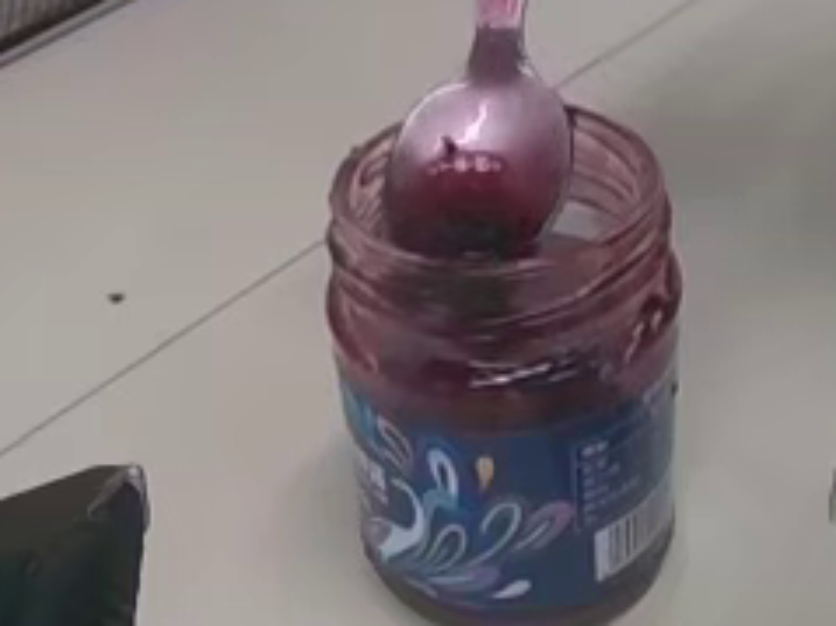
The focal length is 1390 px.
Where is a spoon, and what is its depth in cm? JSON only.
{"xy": [477, 162], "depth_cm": 20.6}
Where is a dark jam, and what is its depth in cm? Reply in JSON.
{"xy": [508, 382], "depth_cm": 20.3}
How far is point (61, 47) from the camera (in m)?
0.45
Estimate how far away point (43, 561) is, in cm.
7.9
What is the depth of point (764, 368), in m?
0.29
